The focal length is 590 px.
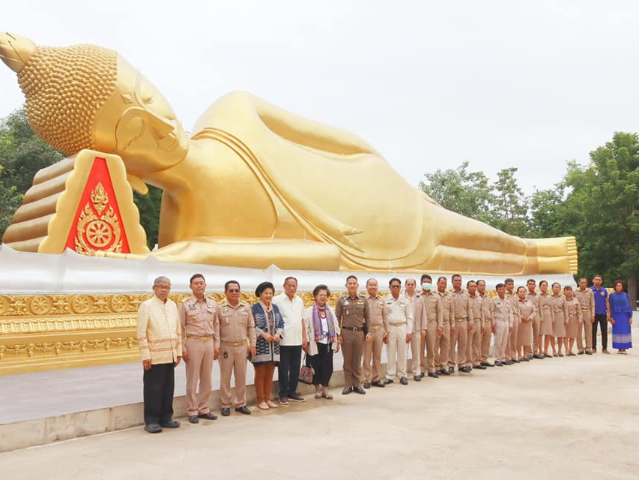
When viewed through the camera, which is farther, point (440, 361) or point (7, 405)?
point (440, 361)

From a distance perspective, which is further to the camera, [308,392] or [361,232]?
[361,232]

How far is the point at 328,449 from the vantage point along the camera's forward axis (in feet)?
12.0

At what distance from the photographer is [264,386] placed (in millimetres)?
5108

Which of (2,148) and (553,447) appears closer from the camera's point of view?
(553,447)

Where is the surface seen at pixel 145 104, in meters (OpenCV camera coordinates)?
(-2.39, -1.86, 8.19)

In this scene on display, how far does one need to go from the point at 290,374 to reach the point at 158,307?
1499 millimetres

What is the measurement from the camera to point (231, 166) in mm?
9233

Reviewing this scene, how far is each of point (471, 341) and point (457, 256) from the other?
478cm

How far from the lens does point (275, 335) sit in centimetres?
515

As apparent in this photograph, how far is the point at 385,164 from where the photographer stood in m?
11.8

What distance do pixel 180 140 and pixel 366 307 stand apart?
4.05 m

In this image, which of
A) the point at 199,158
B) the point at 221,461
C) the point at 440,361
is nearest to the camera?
the point at 221,461

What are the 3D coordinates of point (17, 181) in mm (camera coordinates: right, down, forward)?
(-10879, -2092, 21454)

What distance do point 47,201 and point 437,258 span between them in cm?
726

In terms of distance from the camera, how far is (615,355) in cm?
928

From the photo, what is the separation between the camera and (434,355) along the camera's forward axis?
276 inches

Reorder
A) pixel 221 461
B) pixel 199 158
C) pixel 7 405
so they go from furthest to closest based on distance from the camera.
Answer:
1. pixel 199 158
2. pixel 7 405
3. pixel 221 461

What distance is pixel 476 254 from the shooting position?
41.8 feet

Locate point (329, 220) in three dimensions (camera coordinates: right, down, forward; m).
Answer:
(0.18, -0.33, 10.22)

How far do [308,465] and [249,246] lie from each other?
5792 millimetres

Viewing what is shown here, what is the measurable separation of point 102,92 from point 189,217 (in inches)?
86.5

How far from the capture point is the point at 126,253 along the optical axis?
7.69 meters
